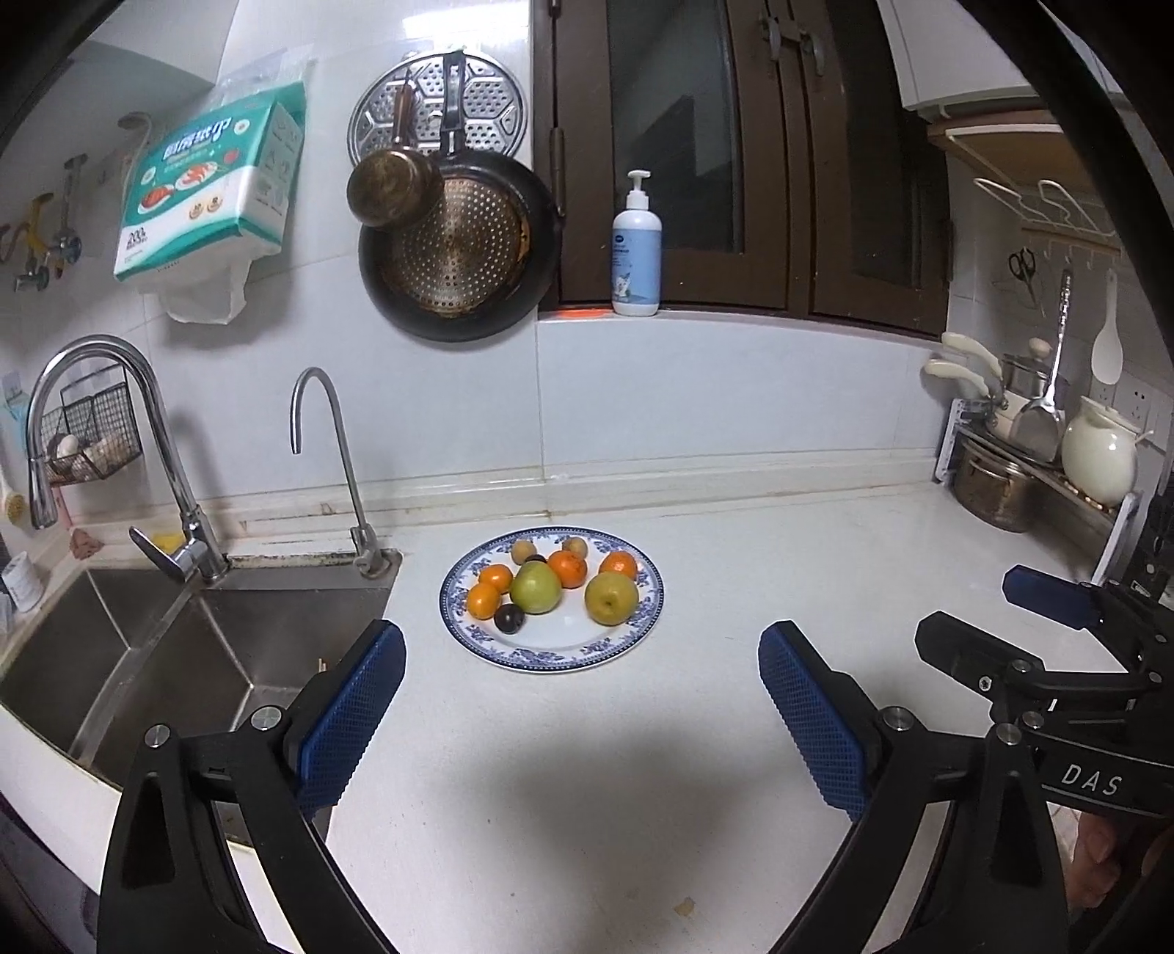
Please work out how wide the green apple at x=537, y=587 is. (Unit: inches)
1.8 in.
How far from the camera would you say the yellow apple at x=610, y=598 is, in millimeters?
385 mm.
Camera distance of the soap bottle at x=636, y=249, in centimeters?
46.9 cm.
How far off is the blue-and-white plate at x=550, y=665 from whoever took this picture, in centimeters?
34.7 cm.
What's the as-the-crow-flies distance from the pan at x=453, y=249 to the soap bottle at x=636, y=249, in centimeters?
21.0 cm.
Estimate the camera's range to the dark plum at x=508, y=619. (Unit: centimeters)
38.7 cm.
